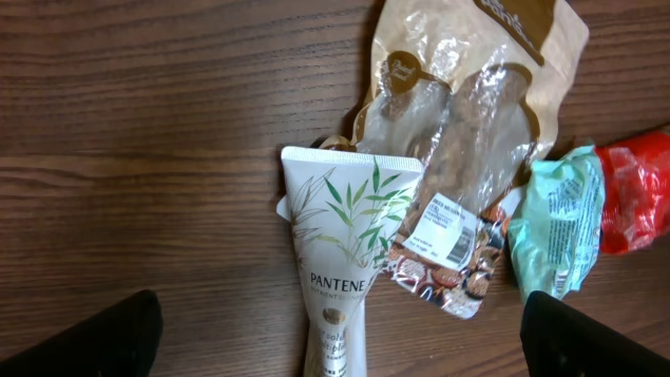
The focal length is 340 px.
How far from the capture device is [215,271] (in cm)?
21.9

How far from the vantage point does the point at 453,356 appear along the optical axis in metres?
0.27

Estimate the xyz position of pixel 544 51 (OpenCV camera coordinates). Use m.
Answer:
(0.143, -0.093, 0.230)

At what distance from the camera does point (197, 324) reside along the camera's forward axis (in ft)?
0.73

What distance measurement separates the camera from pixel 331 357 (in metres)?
0.20

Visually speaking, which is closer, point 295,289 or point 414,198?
point 414,198

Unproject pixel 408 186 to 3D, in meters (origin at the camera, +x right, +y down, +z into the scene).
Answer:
(0.042, -0.001, 0.194)

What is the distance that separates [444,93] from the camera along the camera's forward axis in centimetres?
20.8

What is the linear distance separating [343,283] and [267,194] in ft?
0.24

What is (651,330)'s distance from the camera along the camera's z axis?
32.4 centimetres

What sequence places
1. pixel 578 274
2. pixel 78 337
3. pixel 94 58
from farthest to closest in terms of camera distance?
pixel 578 274 → pixel 94 58 → pixel 78 337

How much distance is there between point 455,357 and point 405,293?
0.08 meters

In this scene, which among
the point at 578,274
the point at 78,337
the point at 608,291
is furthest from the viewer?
the point at 608,291

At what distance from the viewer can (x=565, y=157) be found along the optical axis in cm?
24.0

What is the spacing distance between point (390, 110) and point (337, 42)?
0.05 metres

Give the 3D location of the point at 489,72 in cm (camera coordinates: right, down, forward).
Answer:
(9.7, -7.3, 21.3)

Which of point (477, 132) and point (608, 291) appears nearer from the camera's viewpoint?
point (477, 132)

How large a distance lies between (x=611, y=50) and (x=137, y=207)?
35.5 cm

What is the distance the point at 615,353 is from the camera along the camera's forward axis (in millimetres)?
64

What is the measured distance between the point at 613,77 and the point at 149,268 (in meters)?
0.36

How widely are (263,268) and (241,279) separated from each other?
1.6cm

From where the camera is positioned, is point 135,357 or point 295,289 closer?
point 135,357

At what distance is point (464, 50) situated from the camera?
206 millimetres
